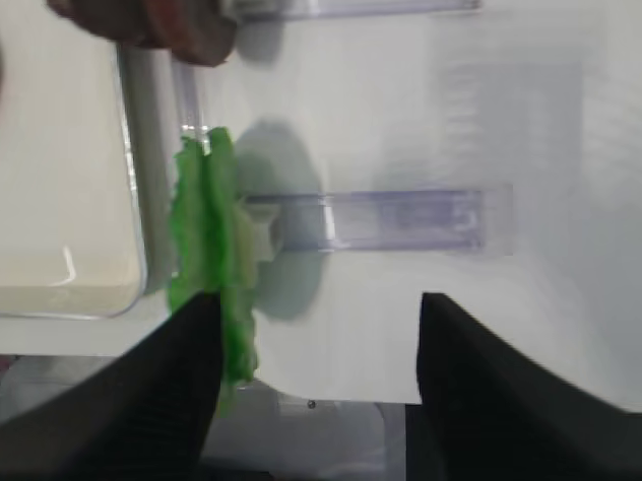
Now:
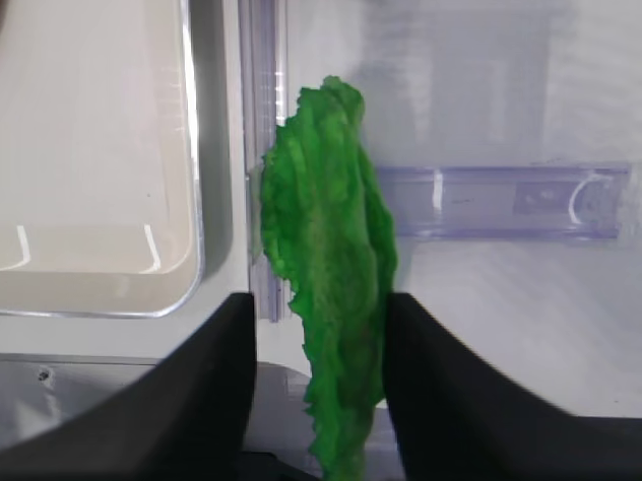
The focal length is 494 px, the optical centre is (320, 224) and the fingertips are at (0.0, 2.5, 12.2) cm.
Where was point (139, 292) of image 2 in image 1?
[78, 301]
